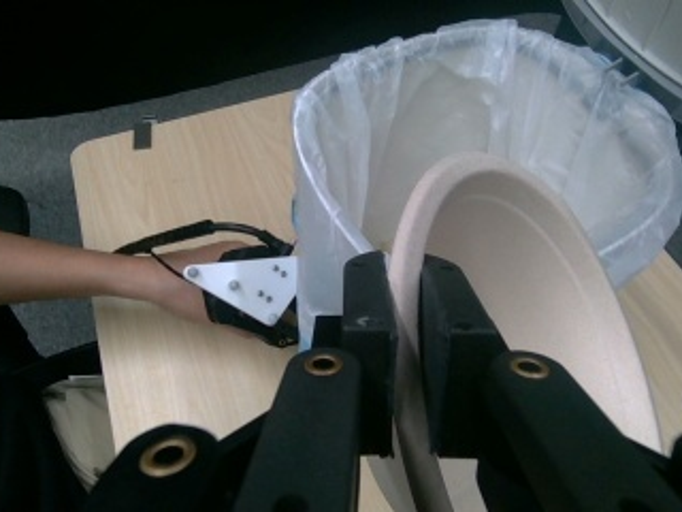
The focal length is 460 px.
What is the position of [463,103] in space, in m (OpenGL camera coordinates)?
(0.093, 0.116, -0.349)

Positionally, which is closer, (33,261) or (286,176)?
(33,261)

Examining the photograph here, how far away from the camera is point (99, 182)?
54.1cm

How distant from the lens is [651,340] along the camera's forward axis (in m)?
0.459

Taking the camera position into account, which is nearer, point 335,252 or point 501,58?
point 335,252

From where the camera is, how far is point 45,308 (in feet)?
3.825

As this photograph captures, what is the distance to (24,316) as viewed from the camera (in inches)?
45.42

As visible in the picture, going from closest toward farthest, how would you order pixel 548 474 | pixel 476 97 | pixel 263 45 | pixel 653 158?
pixel 548 474
pixel 653 158
pixel 476 97
pixel 263 45

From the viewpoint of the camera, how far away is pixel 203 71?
4.267ft

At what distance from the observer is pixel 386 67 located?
298 mm

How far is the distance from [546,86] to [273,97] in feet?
1.302

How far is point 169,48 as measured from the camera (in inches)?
47.18

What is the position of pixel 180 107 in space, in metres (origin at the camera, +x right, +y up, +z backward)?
(-0.516, 0.476, -1.495)

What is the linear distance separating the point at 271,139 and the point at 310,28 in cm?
86.6

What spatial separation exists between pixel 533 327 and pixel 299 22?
1.285 meters

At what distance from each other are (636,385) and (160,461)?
174 mm

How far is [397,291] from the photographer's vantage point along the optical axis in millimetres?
98

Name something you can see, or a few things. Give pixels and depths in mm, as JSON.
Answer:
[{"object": "plate", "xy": [550, 289], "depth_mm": 188}]
